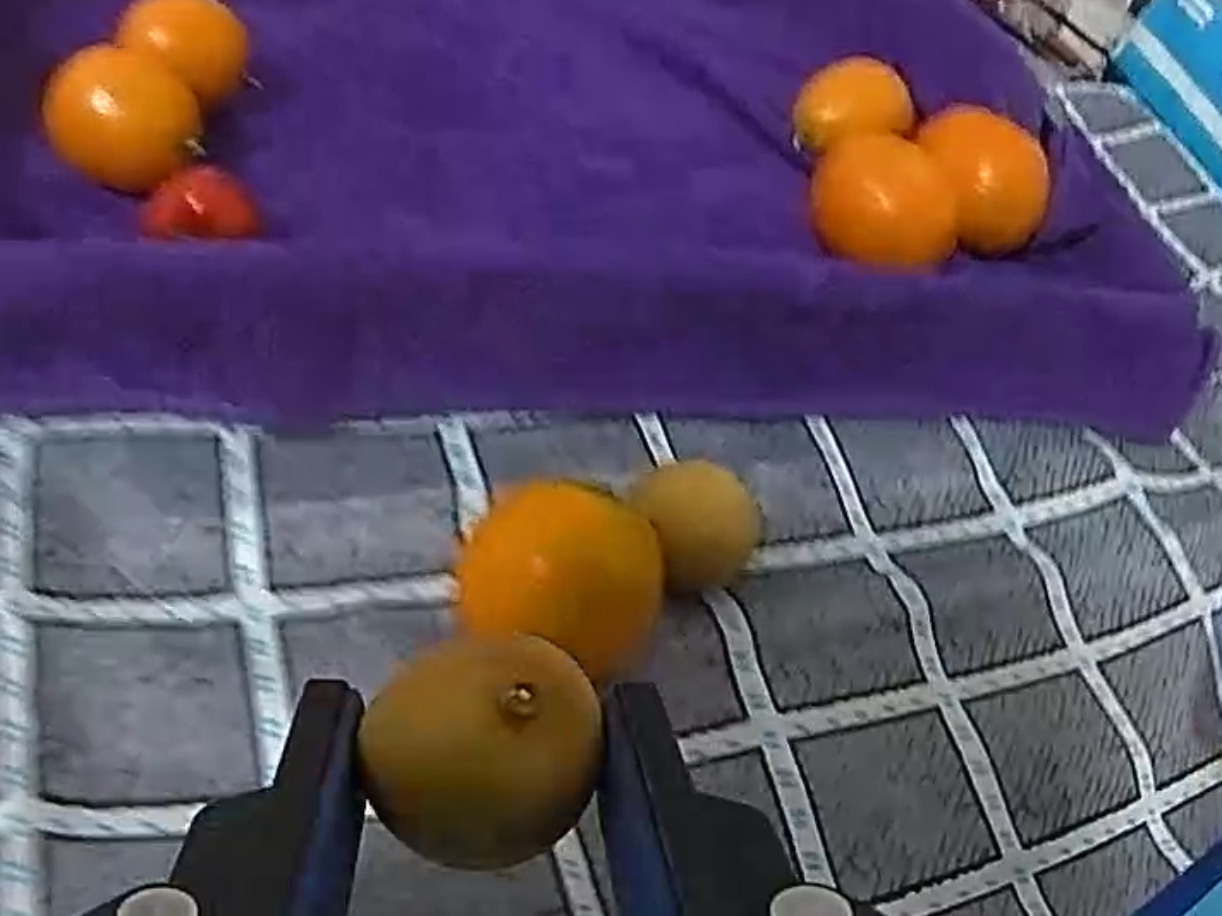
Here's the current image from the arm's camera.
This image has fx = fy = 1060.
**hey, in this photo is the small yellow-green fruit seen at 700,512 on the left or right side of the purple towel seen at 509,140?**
right

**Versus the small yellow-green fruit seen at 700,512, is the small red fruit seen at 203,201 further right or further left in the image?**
left

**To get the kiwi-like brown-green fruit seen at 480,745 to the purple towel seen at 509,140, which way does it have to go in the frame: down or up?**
up

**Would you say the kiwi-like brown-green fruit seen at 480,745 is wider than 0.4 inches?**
yes

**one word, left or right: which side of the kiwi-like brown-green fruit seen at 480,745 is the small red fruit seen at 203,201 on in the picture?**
left

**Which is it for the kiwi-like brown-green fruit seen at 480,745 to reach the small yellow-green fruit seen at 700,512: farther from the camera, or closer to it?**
farther

